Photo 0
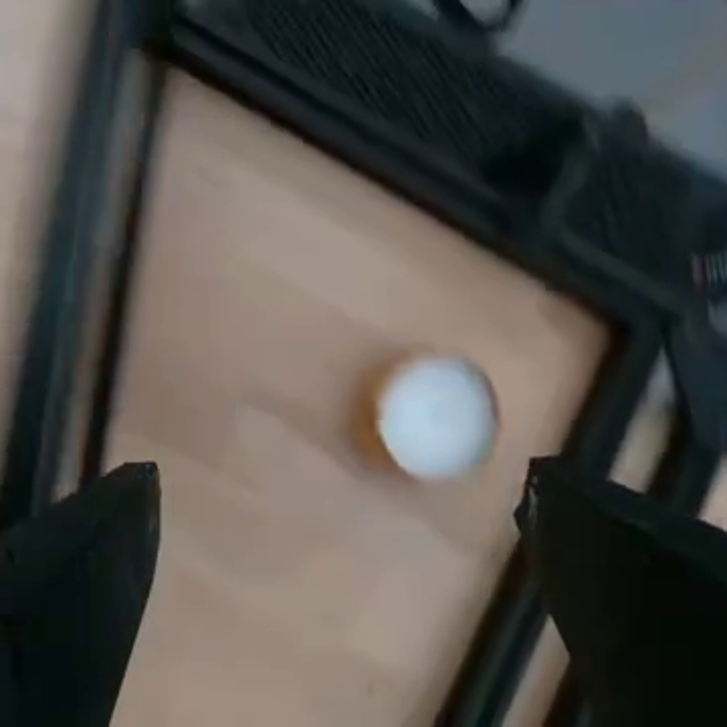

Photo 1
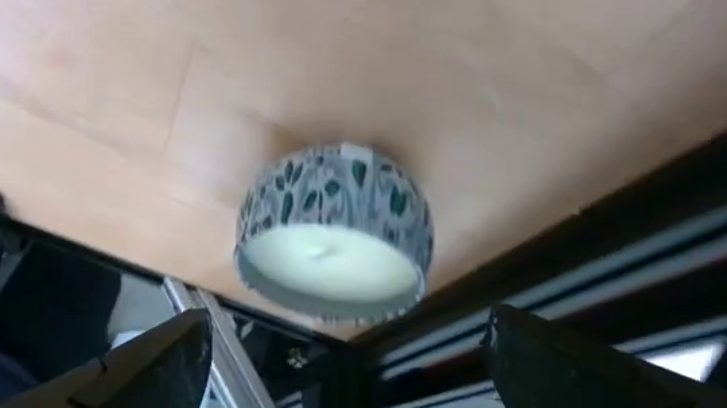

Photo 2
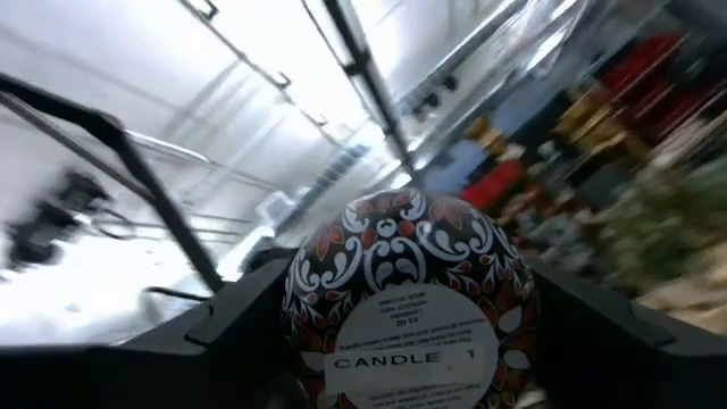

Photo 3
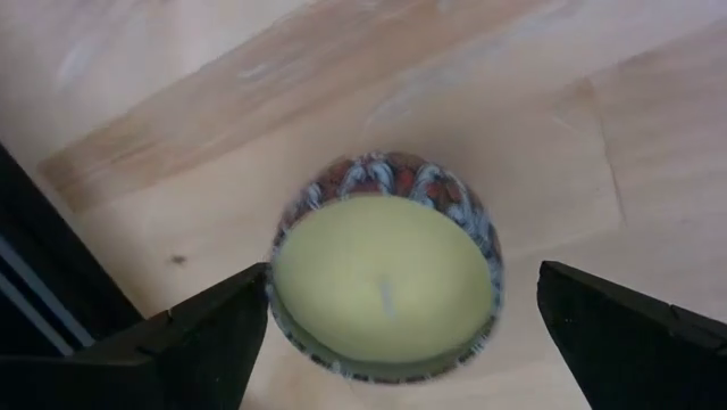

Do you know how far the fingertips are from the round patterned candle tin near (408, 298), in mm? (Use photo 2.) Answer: 35 mm.
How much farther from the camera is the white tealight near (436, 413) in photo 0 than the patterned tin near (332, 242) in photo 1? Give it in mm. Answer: 167 mm.
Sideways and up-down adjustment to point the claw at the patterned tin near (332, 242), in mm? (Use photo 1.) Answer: Left: 3 mm / up: 13 mm.
